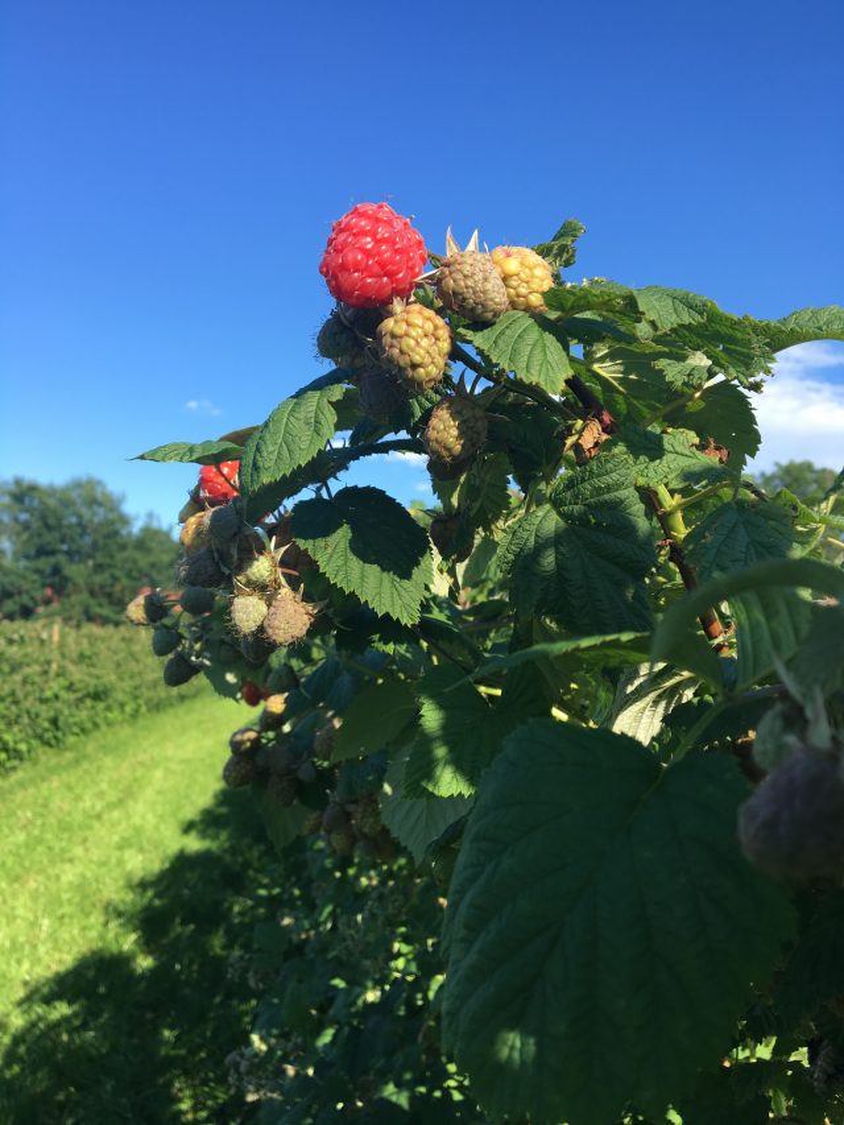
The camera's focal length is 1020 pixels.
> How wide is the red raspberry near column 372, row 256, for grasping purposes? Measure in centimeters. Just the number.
2.3
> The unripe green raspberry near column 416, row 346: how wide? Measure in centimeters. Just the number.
1.5
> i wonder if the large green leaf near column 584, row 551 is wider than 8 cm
No
